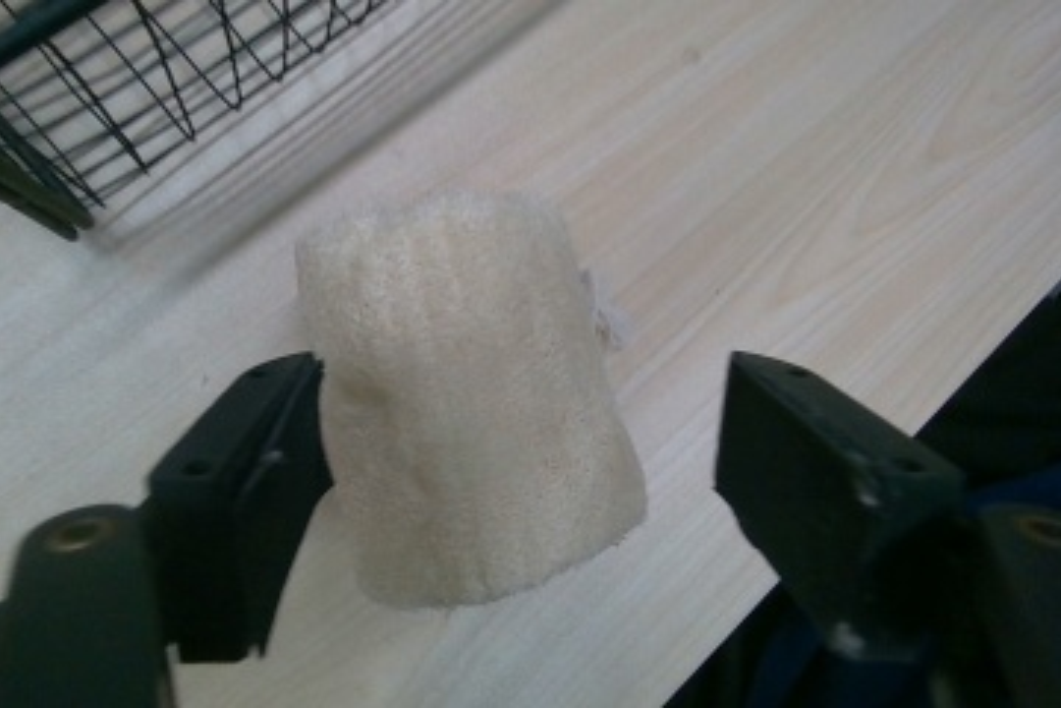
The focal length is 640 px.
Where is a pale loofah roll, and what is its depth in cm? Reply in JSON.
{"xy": [478, 449], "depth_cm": 11.5}
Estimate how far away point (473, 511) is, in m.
0.11
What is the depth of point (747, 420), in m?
0.09
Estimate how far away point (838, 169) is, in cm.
21.4
